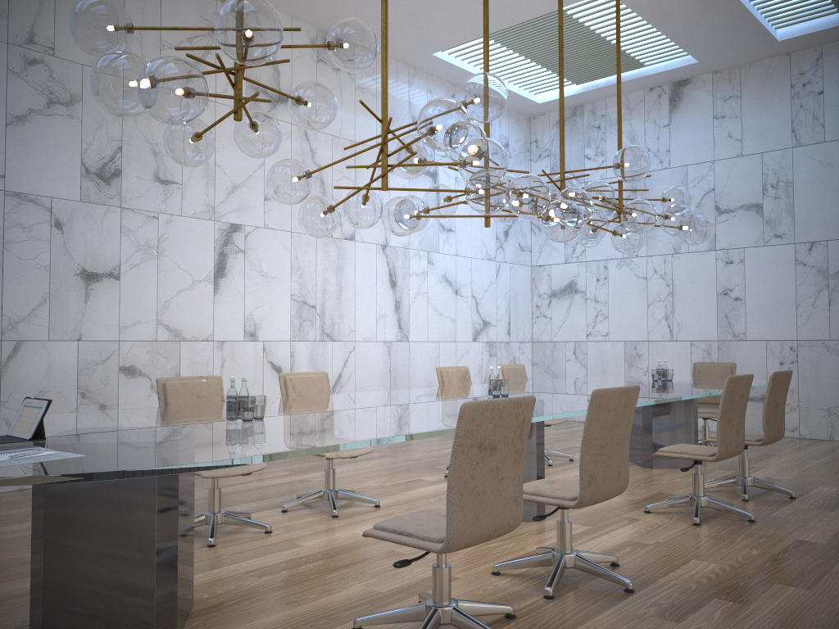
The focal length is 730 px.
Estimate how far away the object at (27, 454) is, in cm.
242.1
